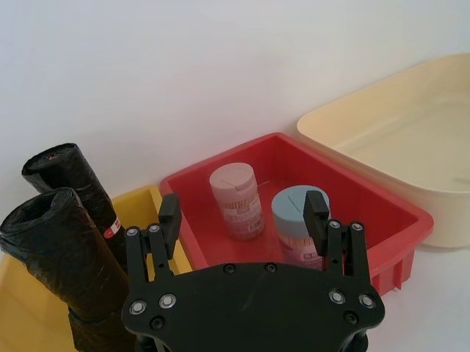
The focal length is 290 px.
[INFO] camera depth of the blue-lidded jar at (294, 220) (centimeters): 24
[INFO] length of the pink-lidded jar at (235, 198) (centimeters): 9
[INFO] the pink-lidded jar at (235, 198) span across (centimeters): 5
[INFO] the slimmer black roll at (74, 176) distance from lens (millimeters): 258
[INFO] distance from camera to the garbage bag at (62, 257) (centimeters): 19
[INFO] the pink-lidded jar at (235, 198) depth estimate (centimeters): 31
